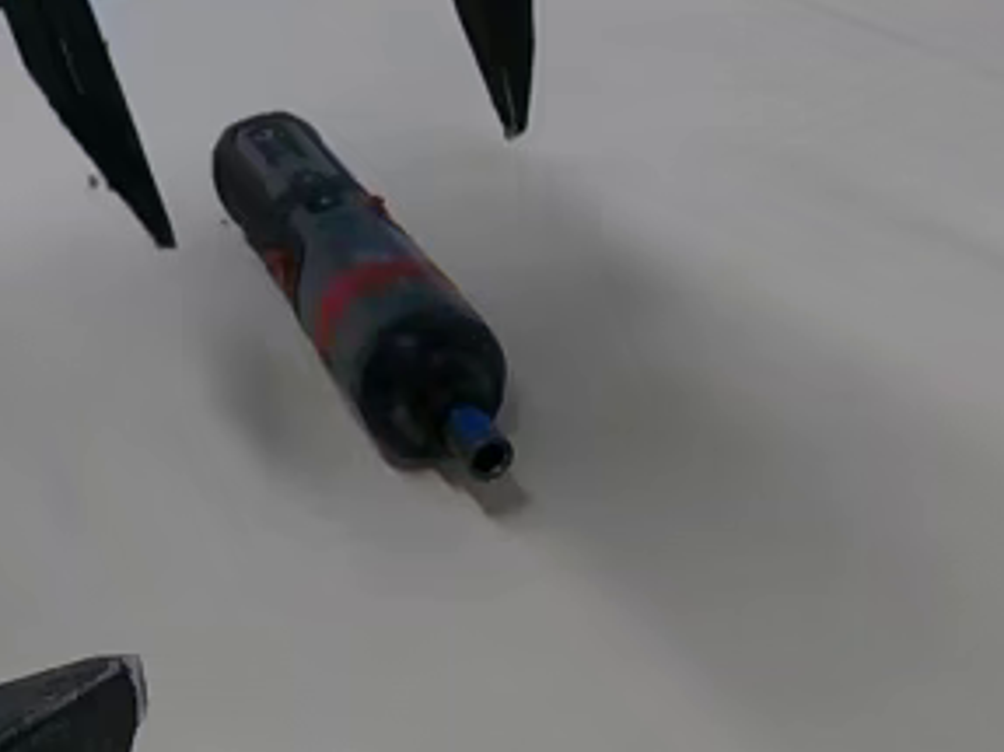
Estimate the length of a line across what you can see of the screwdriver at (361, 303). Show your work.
True size ≈ 3.4 cm
Endpoints: (308, 338), (432, 259)
Size in the image = √((432 - 308)² + (338 - 259)²) = 147 px
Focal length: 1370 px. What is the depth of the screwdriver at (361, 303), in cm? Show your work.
Distance = focal length × true size / size in the image = 1370 × 3.4 / 147 = 31.7 cm
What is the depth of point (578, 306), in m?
0.336
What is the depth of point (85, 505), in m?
0.306
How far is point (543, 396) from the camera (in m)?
0.309
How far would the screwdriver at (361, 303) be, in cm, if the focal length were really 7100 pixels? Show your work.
Distance = focal length × true size / size in the image = 7100 × 3.4 / 147 = 164.2 cm
